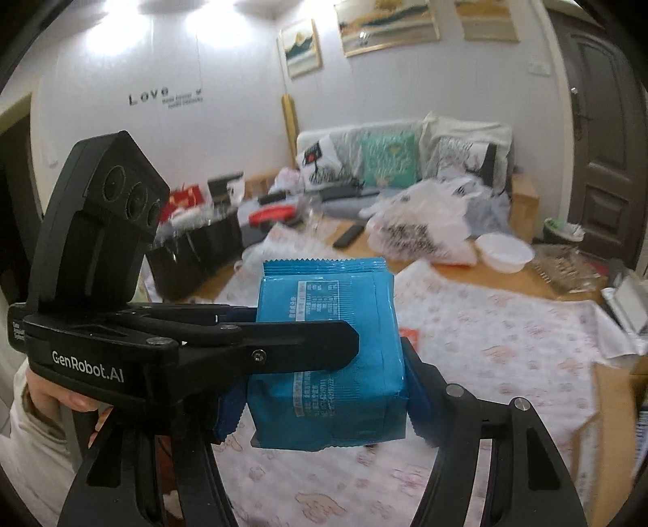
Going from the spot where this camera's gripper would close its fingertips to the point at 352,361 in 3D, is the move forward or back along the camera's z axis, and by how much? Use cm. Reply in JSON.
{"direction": "back", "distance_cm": 3.4}

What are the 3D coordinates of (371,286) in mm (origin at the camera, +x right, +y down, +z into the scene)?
(22, 5, 114)

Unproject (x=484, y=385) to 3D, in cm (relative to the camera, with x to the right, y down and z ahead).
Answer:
(19.6, 13.3, 23.5)

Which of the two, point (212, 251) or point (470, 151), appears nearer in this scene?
point (212, 251)

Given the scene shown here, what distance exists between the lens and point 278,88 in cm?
184.3

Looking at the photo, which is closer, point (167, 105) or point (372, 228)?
point (372, 228)

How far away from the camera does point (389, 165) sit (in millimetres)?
1471

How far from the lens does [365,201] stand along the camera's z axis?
1385 millimetres

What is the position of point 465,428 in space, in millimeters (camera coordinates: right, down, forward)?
(41, 44, 53)

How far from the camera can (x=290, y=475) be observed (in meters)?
0.189

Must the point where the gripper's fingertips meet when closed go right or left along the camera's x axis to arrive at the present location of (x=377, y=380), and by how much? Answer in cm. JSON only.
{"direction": "right", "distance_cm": 2.0}

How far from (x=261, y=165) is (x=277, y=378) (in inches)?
87.23

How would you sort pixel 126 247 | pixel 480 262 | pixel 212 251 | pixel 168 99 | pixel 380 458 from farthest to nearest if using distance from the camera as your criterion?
1. pixel 168 99
2. pixel 212 251
3. pixel 480 262
4. pixel 380 458
5. pixel 126 247

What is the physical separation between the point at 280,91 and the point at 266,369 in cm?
255.7

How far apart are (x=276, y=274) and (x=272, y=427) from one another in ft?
0.241

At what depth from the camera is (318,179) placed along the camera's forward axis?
1.882 meters

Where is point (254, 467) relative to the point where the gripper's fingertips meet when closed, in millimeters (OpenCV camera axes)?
(-73, 163, 68)

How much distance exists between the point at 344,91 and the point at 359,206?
1137 mm

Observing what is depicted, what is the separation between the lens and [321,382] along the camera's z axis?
91mm

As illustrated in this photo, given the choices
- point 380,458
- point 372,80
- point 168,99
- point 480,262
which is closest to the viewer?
point 380,458

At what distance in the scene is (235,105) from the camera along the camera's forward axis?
161.4cm

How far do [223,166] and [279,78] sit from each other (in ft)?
3.576

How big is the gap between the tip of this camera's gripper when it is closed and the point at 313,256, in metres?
0.396

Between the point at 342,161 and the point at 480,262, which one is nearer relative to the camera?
the point at 480,262

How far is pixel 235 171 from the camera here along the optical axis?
1819mm

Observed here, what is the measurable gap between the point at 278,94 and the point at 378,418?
100.31 inches

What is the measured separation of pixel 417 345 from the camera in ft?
1.040
